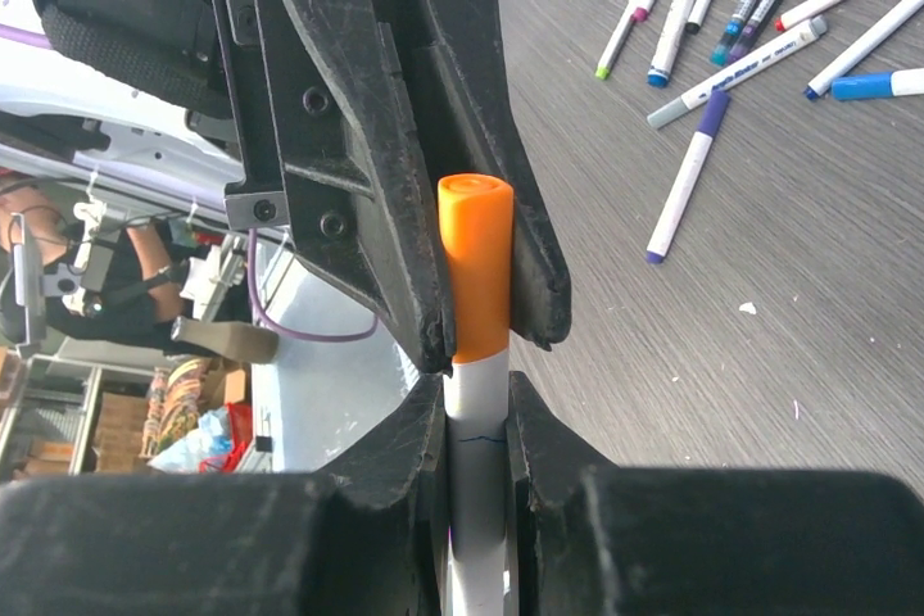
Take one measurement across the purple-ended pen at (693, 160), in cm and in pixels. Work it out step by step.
Real size ≈ 12.4 cm
Opposite edges: (651, 263), (723, 90)
Size in the image = √((723 - 651)² + (263 - 90)²) = 187 px
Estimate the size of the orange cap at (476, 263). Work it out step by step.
Real size ≈ 3.2 cm
Opposite edges: (476, 175), (476, 359)
Size in the image = 359 - 175 = 184 px
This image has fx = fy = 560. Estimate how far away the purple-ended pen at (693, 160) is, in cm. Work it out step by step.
Distance = focal length × real size / size in the image = 560 × 12.4 / 187 = 37.1 cm
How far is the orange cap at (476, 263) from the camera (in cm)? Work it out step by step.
Distance = focal length × real size / size in the image = 560 × 3.2 / 184 = 9.7 cm
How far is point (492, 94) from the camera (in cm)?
10.6
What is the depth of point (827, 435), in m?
0.279
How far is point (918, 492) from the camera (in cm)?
24.6
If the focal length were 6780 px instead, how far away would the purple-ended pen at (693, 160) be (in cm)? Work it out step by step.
Distance = focal length × real size / size in the image = 6780 × 12.4 / 187 = 449.6 cm
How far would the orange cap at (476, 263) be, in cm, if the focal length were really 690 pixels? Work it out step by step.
Distance = focal length × real size / size in the image = 690 × 3.2 / 184 = 12.0 cm
